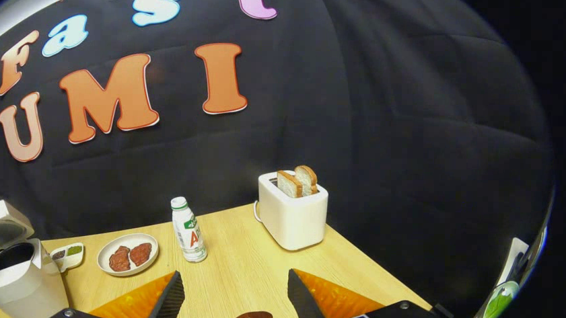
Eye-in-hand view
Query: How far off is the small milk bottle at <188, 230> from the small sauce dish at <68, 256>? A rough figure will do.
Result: About 0.49 m.
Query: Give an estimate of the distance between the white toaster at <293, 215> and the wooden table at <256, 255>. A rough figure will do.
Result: About 0.15 m.
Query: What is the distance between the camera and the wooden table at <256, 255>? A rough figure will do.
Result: About 0.47 m.
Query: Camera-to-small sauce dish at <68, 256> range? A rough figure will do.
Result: About 0.35 m.
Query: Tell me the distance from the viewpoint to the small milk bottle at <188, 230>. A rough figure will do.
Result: About 0.41 m.
